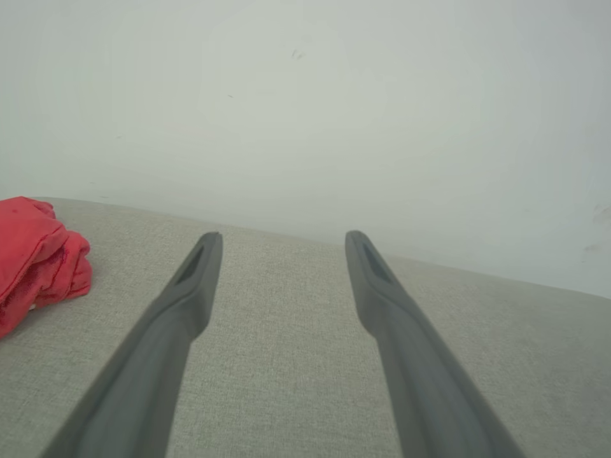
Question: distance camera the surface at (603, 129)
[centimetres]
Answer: Looks like 60.1 centimetres.

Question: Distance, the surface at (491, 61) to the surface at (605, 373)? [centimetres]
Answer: Looks like 50.5 centimetres.

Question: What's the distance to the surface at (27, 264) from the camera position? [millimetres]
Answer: I'd say 231 millimetres.

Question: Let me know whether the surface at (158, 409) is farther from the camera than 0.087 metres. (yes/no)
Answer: no

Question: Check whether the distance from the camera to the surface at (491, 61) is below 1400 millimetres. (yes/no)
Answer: yes

